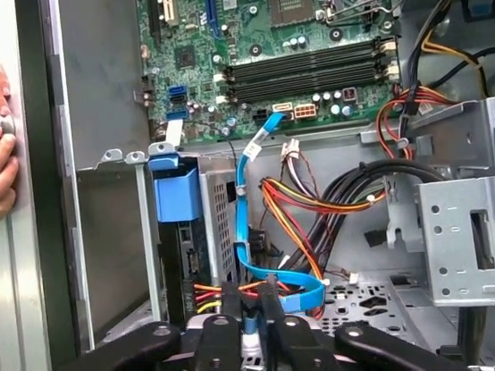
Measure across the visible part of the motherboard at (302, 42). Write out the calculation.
True size: about 24.4 cm
Endpoints: (141, 42), (396, 42)
Size in pixels = 396 - 141 = 255 px
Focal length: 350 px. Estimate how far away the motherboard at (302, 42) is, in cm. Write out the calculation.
Distance from the camera = focal length * true size / size in pixels = 350 * 24.4 / 255 = 33.5 cm
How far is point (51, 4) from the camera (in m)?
0.22
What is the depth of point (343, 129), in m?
0.33
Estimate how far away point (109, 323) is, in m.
0.25
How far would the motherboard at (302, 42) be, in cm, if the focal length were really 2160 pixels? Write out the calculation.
Distance from the camera = focal length * true size / size in pixels = 2160 * 24.4 / 255 = 206.7 cm
